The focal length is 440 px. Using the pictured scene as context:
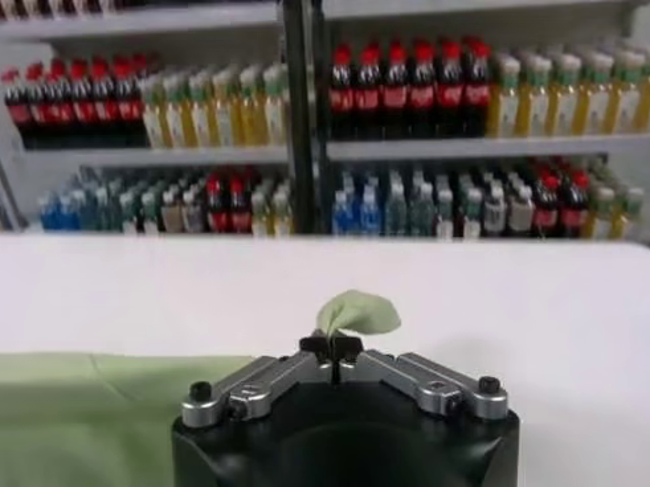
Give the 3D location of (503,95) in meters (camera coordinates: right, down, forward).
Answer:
(0.463, -0.382, 1.143)

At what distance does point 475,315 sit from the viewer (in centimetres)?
40.8

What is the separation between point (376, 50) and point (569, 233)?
748mm

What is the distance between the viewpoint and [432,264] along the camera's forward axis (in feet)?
1.624

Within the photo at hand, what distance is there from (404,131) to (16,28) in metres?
1.124

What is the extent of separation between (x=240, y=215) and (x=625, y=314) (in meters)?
1.111

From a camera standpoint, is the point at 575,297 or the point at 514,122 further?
the point at 514,122

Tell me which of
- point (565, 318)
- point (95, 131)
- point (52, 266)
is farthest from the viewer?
point (95, 131)

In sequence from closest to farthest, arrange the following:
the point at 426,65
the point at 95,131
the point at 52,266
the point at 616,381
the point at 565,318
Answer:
1. the point at 616,381
2. the point at 565,318
3. the point at 52,266
4. the point at 426,65
5. the point at 95,131

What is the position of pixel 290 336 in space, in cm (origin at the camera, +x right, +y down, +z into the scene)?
(-3.1, 8.4, 39.5)

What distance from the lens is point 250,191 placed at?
4.522ft

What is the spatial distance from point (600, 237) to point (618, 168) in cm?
33.4

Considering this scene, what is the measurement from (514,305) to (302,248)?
24.8 cm

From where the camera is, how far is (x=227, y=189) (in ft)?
4.530

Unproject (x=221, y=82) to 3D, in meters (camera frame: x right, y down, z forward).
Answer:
(-0.291, -0.451, 1.232)

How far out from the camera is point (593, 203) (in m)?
1.216

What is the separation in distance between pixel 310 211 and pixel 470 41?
66.4cm

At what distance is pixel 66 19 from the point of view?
1194 millimetres

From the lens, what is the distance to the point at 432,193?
1.277 metres

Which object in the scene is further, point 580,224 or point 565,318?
point 580,224

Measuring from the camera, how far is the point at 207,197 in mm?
1385

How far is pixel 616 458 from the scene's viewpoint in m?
0.274

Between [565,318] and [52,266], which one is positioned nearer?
[565,318]
